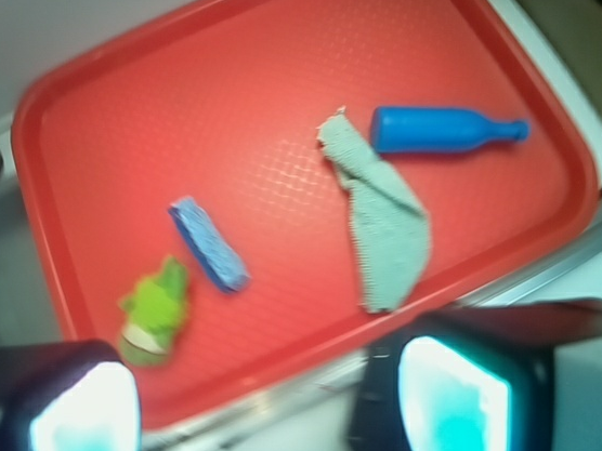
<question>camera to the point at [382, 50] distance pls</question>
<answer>It's about 0.291 m away.</answer>
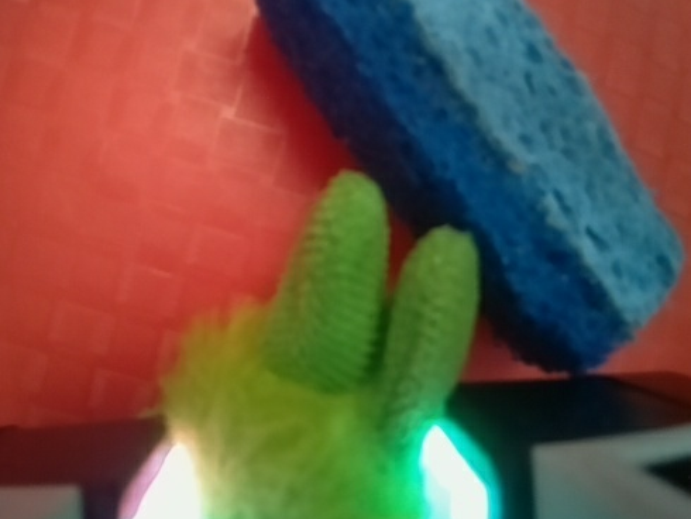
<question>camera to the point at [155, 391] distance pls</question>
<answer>It's about 0.066 m away.</answer>
